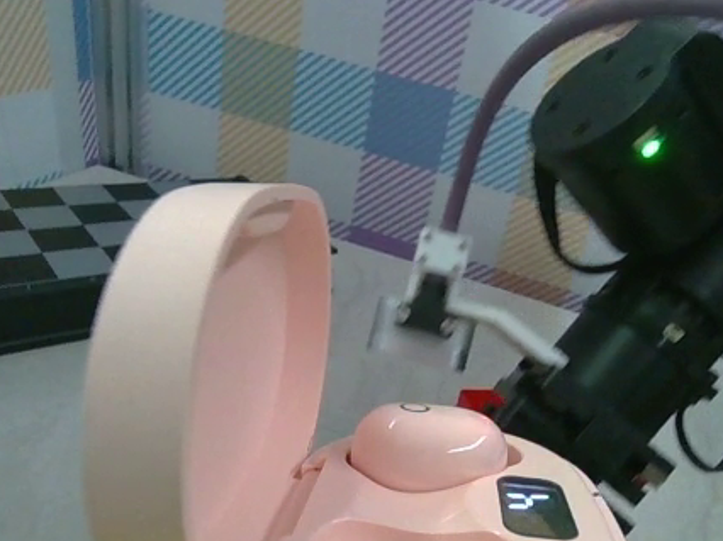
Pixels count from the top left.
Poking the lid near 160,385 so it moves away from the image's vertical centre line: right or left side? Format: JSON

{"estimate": "right"}

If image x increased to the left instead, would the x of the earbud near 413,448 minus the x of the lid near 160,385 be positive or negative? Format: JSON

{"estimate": "negative"}

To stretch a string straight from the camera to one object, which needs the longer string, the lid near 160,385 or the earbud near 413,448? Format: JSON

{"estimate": "the earbud"}

